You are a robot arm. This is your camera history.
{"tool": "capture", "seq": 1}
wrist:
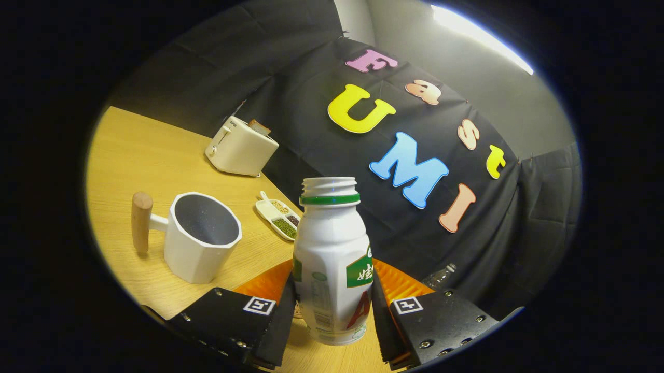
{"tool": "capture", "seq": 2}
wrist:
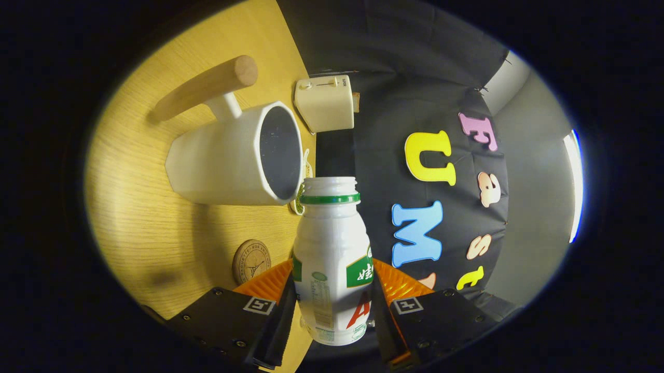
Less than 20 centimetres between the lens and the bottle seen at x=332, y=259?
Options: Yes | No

Yes

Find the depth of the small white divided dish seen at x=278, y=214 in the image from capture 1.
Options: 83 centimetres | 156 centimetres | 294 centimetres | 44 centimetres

44 centimetres

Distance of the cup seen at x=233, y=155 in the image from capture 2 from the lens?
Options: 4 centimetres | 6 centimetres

6 centimetres

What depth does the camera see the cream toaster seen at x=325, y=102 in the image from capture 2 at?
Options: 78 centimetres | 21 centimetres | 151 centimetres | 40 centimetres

40 centimetres

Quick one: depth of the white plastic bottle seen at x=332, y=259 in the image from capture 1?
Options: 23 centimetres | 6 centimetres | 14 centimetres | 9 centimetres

9 centimetres

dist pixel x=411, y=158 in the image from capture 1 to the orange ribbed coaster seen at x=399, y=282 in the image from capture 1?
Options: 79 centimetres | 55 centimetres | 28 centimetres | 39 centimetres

79 centimetres

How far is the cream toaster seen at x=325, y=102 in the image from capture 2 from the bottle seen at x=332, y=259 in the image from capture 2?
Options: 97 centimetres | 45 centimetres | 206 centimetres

45 centimetres

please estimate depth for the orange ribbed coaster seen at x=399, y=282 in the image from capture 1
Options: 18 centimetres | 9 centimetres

9 centimetres

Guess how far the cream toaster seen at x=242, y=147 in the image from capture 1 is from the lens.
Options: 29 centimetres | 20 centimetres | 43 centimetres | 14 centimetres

43 centimetres

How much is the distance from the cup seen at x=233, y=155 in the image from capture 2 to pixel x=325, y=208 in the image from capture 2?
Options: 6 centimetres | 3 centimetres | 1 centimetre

6 centimetres

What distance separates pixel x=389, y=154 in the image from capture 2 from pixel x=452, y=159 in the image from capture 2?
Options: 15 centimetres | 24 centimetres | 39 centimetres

39 centimetres

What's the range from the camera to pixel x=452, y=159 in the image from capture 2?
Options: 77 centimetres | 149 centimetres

77 centimetres

